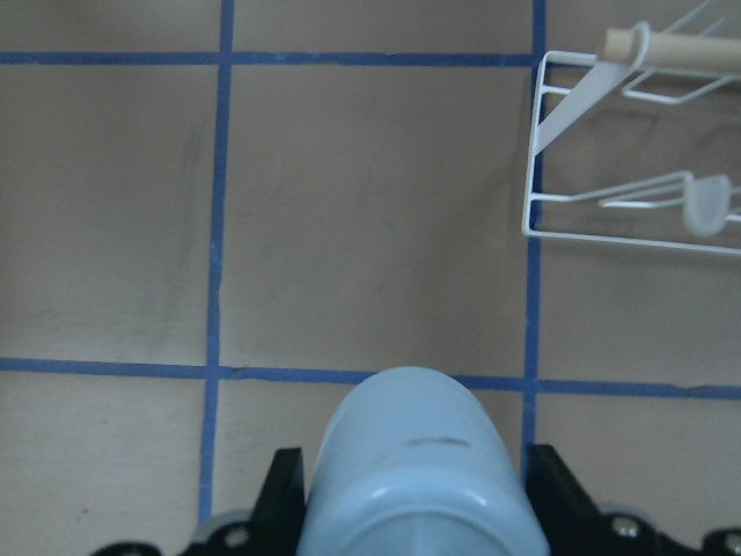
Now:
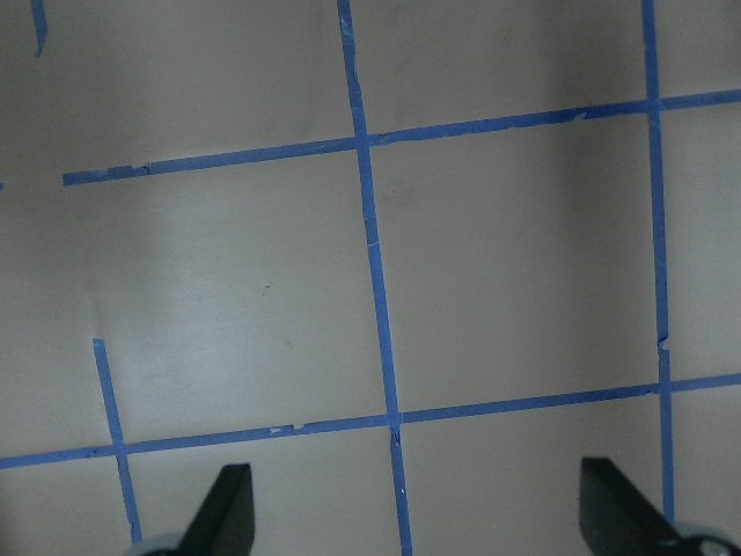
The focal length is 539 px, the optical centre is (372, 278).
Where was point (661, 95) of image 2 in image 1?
[540, 375]
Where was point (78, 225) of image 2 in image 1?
out of view
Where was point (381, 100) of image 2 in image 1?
[239, 333]
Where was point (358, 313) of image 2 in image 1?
out of view
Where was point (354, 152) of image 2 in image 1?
[202, 382]
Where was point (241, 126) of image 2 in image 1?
[90, 336]
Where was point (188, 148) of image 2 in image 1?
[31, 349]
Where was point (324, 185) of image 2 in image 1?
[165, 412]
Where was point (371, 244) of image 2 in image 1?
[204, 485]
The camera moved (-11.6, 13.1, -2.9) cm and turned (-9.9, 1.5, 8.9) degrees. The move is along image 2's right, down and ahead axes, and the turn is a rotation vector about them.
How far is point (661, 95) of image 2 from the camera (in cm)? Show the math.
In image 1: (540, 375)
Lens distortion: small
With the camera's turn undone = (540, 375) rotated by (9.9, -1.5, -8.9) degrees = (528, 255)
Shift in y = 255 - 95 = 160 px
Pixels from centre = 255 - 278 = -23 px
Depth = (focal length * move down - pixels from centre * move ahead) / shift = (539 * 13.1 - (-23) * (-2.9)) / 160 = (7060.9 - 66.7) / 160 = 6994.2 / 160 = 43.7 cm
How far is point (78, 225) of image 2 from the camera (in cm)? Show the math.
In image 1: out of view, so can't triangulate
Estimated depth ~ 45.2 cm
